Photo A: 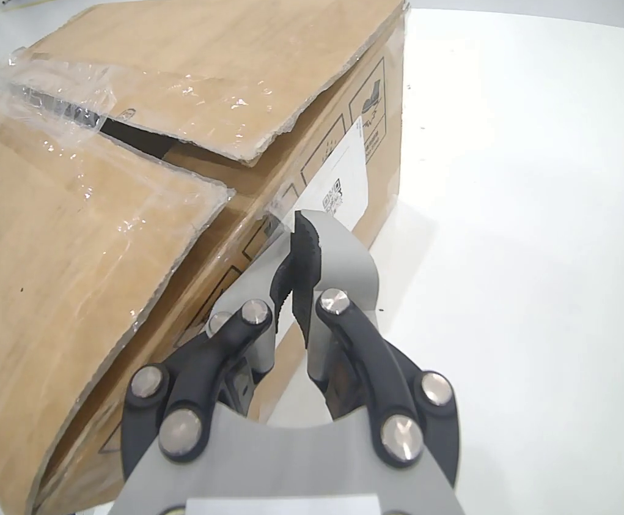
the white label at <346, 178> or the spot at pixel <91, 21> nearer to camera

white label at <346, 178>

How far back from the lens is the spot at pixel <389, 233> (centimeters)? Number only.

25.2

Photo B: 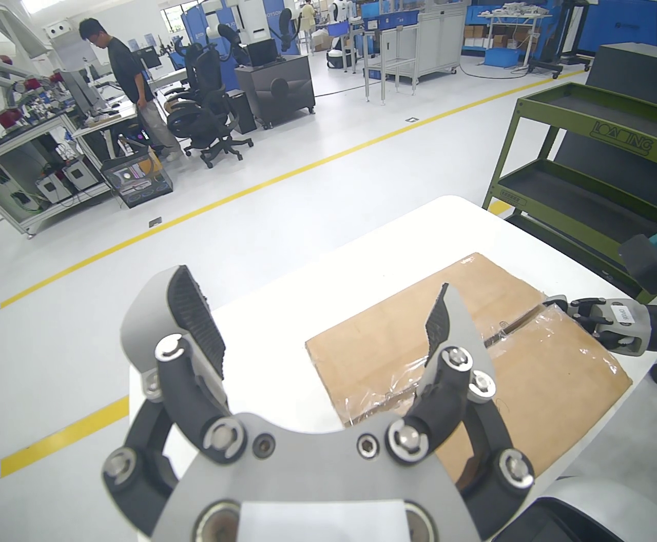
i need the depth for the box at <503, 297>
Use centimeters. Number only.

32.0

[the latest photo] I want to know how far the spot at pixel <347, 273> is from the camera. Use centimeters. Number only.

60.6

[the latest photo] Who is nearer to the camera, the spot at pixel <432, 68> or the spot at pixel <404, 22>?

spot at pixel <404, 22>

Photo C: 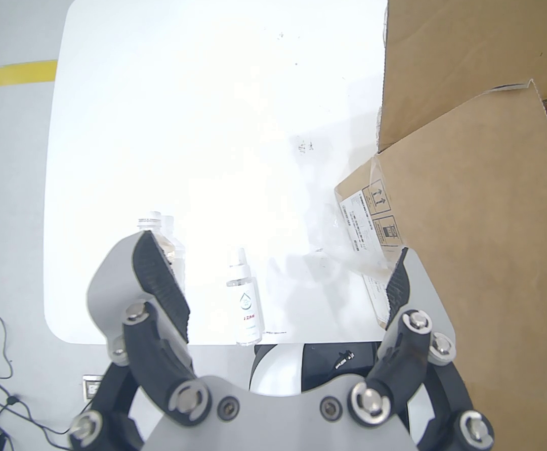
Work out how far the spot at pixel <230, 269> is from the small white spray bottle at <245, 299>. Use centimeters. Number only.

4.7

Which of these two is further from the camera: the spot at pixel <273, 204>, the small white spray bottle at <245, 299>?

spot at pixel <273, 204>

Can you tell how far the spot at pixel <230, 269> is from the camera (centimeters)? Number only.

34.7

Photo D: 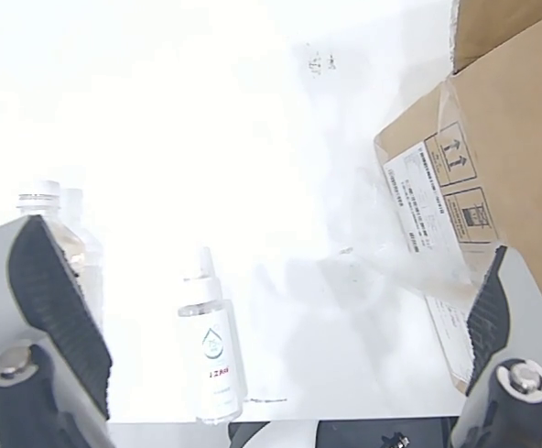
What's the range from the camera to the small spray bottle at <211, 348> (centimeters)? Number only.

33.8

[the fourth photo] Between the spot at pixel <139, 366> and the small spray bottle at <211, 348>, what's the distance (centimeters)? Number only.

8.1

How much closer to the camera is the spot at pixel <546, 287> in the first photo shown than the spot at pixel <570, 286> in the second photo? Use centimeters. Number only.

28.1

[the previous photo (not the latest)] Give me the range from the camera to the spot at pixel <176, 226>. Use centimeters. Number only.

38.0

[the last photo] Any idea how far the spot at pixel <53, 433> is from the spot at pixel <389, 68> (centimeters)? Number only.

39.3

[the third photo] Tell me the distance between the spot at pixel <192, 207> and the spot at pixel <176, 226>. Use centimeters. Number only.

3.7

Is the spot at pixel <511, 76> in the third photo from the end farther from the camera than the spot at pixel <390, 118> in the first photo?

Yep

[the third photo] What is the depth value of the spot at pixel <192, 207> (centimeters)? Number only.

38.2

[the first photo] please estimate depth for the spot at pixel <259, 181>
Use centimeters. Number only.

10.9

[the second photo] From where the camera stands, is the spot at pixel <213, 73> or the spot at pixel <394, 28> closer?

spot at pixel <213, 73>

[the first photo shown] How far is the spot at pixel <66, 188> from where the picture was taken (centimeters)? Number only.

12.1

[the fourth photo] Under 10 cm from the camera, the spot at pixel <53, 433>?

Yep

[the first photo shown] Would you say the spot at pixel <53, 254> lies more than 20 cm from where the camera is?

Nope

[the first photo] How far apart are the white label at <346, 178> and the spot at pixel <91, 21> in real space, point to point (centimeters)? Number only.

26.1

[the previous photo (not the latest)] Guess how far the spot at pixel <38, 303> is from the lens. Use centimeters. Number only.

90.8

